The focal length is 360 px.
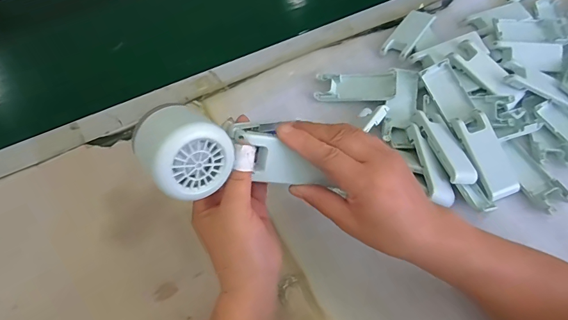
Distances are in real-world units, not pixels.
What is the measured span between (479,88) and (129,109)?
1.477 ft

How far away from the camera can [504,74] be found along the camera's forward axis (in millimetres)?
447

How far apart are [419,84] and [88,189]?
16.45 inches

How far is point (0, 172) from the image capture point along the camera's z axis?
43.9 cm

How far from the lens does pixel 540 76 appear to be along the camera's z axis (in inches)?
17.79

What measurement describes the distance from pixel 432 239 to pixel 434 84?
246mm

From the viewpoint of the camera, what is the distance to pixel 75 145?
45.6cm

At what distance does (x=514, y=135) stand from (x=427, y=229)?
232 mm

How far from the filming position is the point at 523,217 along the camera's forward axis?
1.297ft

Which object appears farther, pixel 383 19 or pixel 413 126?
pixel 383 19

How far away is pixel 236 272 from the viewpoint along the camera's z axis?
0.27 metres

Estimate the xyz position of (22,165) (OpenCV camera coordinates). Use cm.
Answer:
(-31.1, 0.7, 44.2)

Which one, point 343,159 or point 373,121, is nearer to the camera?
point 343,159

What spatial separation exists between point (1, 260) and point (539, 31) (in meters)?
0.72

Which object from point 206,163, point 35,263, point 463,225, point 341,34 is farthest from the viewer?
point 341,34

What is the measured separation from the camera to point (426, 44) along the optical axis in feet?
1.66

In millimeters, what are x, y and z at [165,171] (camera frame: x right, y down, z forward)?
(-77, 8, 238)

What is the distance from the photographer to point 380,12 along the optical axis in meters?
0.55

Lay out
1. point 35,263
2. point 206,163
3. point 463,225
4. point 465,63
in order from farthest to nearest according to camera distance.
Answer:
1. point 465,63
2. point 35,263
3. point 463,225
4. point 206,163

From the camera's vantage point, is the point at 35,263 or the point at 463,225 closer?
the point at 463,225

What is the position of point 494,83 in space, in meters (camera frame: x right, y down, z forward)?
(0.259, -0.094, 0.443)

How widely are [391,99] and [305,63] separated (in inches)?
5.20

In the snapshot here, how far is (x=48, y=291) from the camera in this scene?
0.38 m
